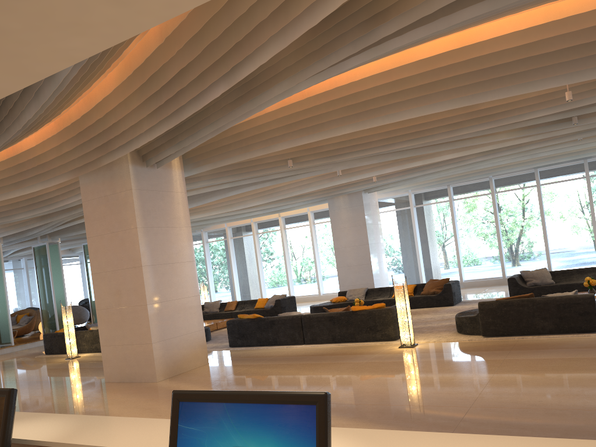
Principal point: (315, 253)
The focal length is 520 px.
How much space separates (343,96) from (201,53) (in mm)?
2542

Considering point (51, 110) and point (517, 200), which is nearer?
point (51, 110)

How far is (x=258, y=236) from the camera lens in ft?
70.9

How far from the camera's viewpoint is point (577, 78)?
6912 millimetres

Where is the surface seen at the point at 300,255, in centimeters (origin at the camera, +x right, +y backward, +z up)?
(-61, -2066, -8)

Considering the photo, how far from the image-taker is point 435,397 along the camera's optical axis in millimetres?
5449

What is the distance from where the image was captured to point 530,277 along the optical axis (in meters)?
12.3

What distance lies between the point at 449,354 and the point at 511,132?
5103 millimetres

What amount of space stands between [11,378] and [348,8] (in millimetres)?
10156

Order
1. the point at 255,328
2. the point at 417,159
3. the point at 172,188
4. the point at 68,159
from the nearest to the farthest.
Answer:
the point at 68,159
the point at 172,188
the point at 255,328
the point at 417,159

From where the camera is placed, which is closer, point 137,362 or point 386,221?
point 137,362

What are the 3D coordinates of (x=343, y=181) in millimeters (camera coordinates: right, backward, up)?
(714, -13532, 1872)

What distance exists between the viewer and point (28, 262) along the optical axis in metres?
24.5

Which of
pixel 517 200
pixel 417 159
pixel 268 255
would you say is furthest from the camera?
pixel 268 255

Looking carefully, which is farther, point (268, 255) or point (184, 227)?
point (268, 255)

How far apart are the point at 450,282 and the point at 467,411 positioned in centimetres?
840

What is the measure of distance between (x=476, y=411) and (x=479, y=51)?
4281mm

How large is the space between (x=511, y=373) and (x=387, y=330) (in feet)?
10.7

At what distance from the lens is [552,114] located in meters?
9.11

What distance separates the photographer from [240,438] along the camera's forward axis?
1.40 m

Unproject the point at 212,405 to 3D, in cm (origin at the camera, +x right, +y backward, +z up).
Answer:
(-30, -147, -44)

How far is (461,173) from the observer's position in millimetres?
16509

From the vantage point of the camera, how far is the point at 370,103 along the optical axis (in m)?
7.46
